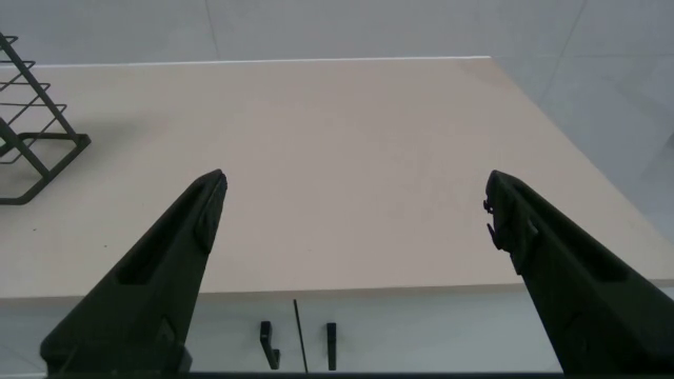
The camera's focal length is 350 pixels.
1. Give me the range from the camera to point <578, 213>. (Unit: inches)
It's 15.8 in away.
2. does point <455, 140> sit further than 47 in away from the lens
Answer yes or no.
No
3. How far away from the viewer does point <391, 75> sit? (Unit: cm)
About 62.8 cm from the camera.
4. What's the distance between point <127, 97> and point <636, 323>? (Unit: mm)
Estimated: 684 mm.
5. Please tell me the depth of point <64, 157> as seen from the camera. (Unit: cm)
Around 46.1 cm.
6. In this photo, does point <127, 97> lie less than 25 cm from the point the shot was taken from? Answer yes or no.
No
